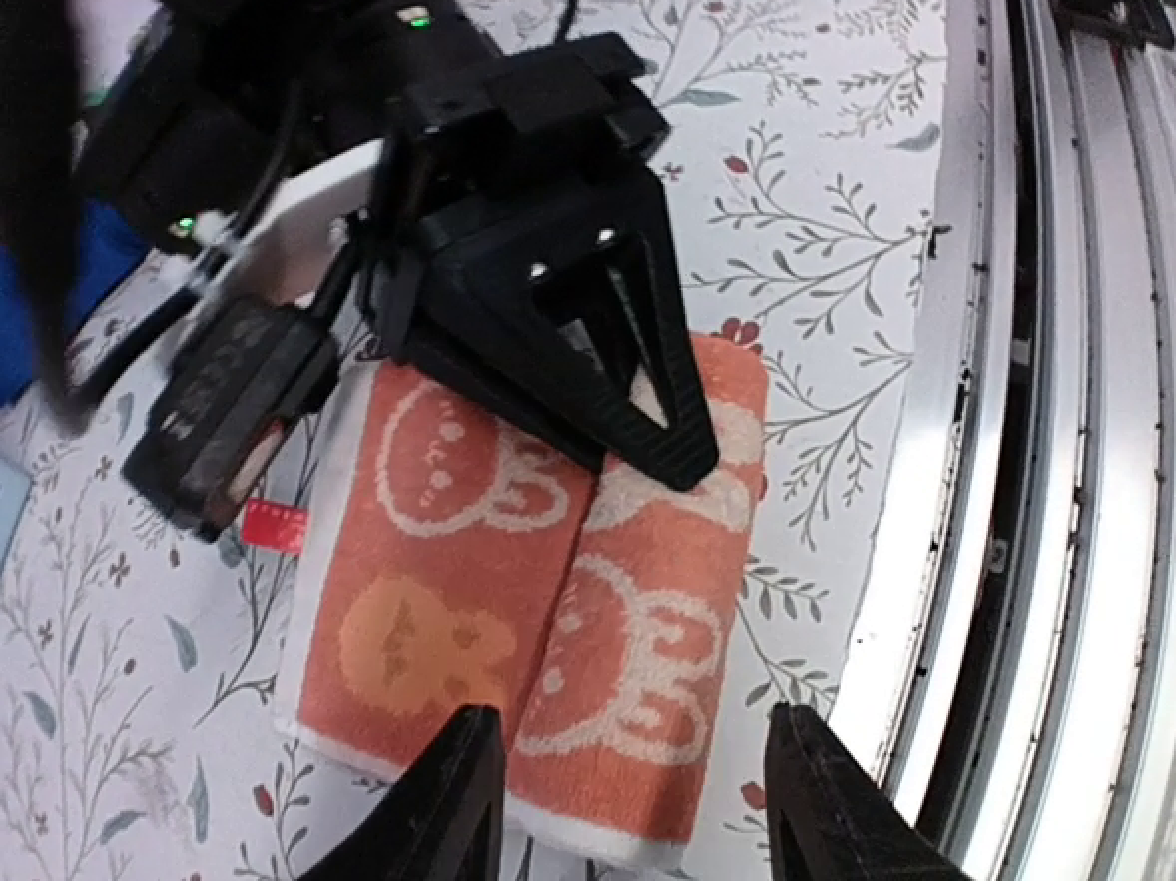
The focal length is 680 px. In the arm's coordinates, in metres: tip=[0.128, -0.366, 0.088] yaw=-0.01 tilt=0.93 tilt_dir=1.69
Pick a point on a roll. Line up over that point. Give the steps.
Roll: pixel (639, 652)
Where the gripper would land: (667, 730)
Error right in the image: about -0.005 m
Error up in the image: about 0.017 m
Image right, in the arm's axes = (cos(yaw), sin(yaw)) = (cos(-0.01), sin(-0.01)) = (1.000, -0.010)
Image up, in the arm's axes = (-sin(yaw), cos(yaw)) = (0.010, 1.000)
Move = error right * image right + error up * image up = -0.005 * (1.000, -0.010) + 0.017 * (0.010, 1.000) = (-0.005, 0.017) m
Goal = tip + move = (0.128, -0.366) + (-0.005, 0.017) = (0.123, -0.349) m
Distance to move = sqrt((-0.005)^2 + 0.017^2) = 0.018 m
Lined up to begin with (within 0.02 m)? 0.018 < 0.02, so yes
